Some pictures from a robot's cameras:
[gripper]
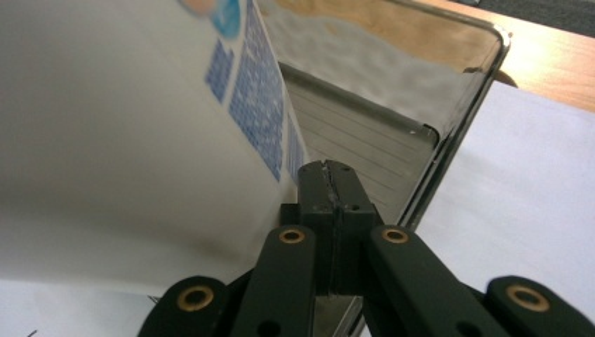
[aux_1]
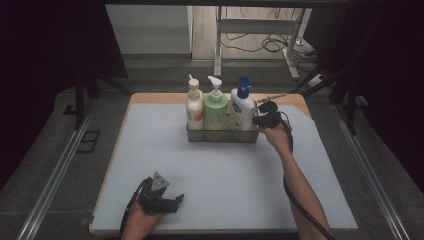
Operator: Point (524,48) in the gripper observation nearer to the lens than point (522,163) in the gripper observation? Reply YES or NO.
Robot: NO
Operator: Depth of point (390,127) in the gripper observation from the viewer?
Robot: 19.3 centimetres
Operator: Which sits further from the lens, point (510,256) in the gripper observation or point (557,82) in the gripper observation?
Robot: point (557,82) in the gripper observation
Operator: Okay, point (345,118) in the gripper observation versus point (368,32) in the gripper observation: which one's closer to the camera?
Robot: point (368,32) in the gripper observation
